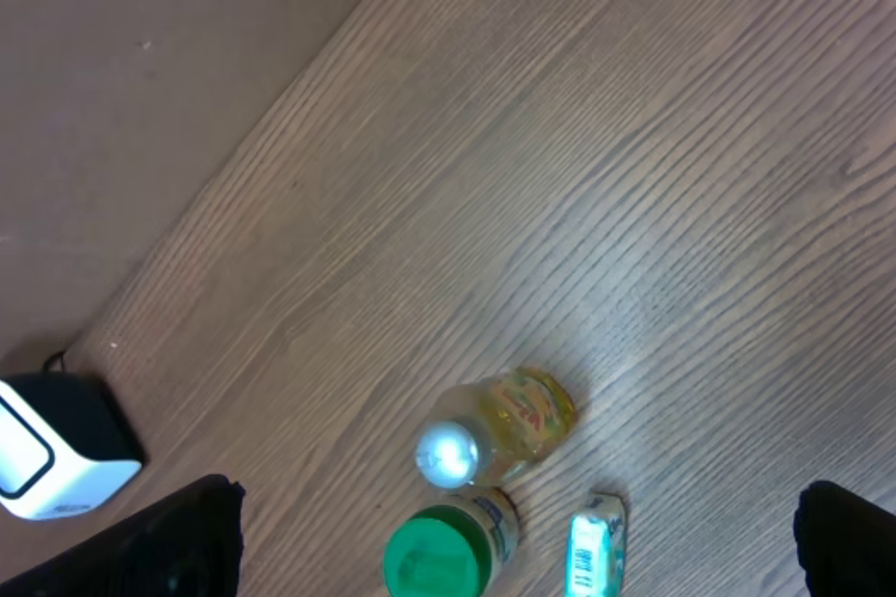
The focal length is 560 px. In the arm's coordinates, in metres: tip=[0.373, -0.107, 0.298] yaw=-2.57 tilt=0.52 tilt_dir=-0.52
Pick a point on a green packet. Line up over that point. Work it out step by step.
Green packet: pixel (596, 538)
Where the gripper would land: (644, 369)
Gap right in the image ≈ -0.026 m
Gap up in the image ≈ -0.101 m
Image right, in the arm's axes = (cos(yaw), sin(yaw)) = (cos(-2.57), sin(-2.57)) = (-0.841, -0.541)
Image up, in the arm's axes = (-sin(yaw), cos(yaw)) = (0.541, -0.841)
Move = gap right × image right + gap up × image up = -0.026 × (-0.841, -0.541) + (-0.101) × (0.541, -0.841) = (-0.033, 0.099) m
Goal = tip + move = (0.373, -0.107) + (-0.033, 0.099) = (0.340, -0.008) m
Length of the move = √((-0.033)² + 0.099²) = 0.104 m
Already lined up (within 0.02 m)? 0.104 ≥ 0.02, so no
